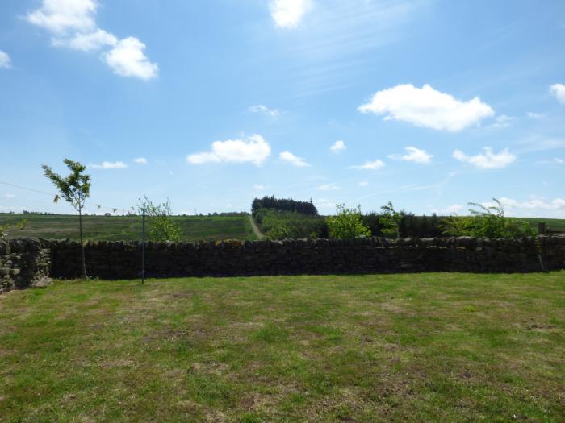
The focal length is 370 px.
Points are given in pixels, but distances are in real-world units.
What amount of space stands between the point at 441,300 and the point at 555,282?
5091 mm

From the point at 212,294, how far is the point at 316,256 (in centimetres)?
631

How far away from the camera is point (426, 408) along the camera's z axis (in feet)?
13.6

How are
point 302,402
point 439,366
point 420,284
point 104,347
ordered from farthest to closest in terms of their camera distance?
point 420,284 > point 104,347 > point 439,366 > point 302,402

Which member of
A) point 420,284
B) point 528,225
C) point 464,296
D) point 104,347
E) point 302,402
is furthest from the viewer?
point 528,225

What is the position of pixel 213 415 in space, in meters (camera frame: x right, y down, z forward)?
(-0.75, 2.23, 4.09)

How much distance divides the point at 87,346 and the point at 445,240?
46.2 ft

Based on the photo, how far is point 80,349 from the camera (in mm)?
6137

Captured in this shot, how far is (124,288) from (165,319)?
16.5 feet

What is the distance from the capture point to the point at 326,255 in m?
16.0

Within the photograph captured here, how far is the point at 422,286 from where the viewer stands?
11602 mm

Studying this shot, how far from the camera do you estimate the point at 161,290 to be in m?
11.7

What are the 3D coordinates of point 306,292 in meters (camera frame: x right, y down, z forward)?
(0.70, 2.38, 11.05)

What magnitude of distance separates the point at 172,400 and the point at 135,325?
139 inches

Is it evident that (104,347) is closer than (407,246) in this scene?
Yes

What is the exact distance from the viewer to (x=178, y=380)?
4.91m

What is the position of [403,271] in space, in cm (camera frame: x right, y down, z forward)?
(504, 250, 1563)

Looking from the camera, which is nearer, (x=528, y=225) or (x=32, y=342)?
(x=32, y=342)

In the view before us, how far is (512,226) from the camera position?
17.6 metres

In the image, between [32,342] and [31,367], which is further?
[32,342]

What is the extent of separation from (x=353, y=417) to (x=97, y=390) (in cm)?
314

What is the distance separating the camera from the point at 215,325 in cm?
741

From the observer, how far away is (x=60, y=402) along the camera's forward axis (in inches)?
173
